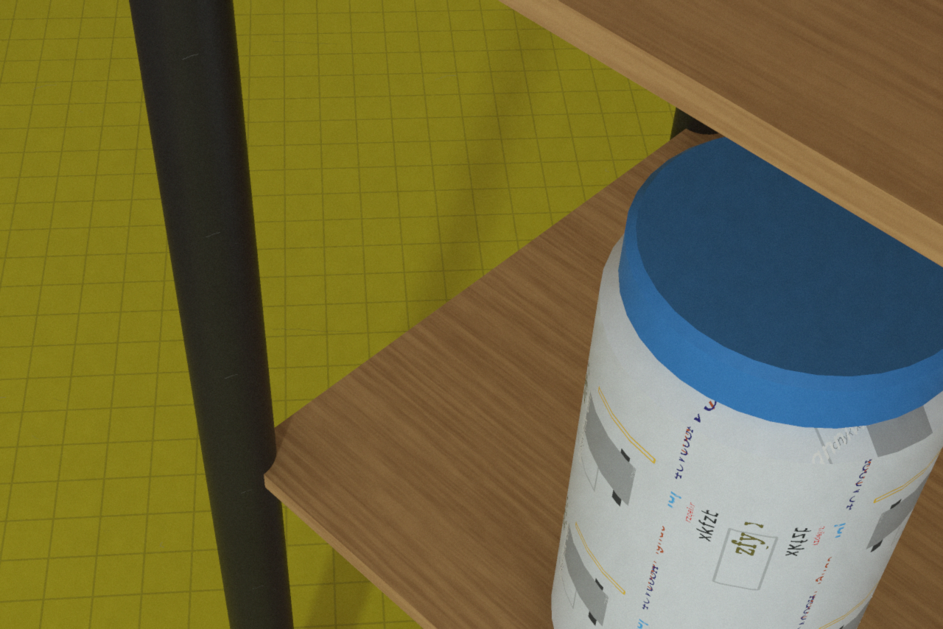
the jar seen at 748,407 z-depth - 27.2cm
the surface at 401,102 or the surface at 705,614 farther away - the surface at 401,102
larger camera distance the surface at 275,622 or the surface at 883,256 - the surface at 275,622
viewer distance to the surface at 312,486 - 42.1cm
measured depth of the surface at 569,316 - 47.1cm
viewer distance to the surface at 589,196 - 83.6cm
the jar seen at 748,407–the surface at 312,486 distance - 18.2cm
